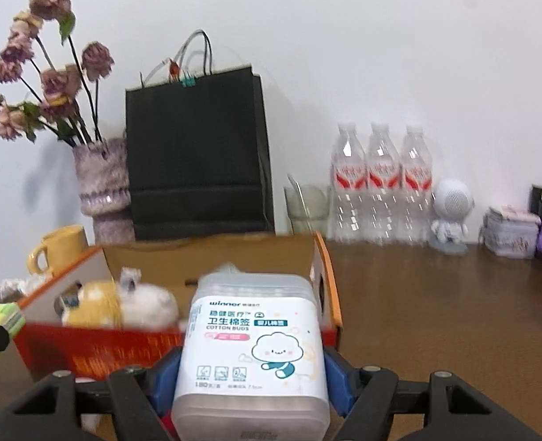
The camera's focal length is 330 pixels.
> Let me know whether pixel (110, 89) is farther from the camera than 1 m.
No
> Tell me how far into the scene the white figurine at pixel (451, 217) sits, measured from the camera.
About 0.54 m
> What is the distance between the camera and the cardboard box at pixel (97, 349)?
About 0.24 m
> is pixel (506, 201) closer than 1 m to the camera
Yes
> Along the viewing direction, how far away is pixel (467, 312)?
About 0.34 m
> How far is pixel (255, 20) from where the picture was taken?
About 0.57 m
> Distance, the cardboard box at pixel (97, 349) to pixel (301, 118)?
About 0.52 m
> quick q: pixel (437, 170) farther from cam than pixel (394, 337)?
Yes
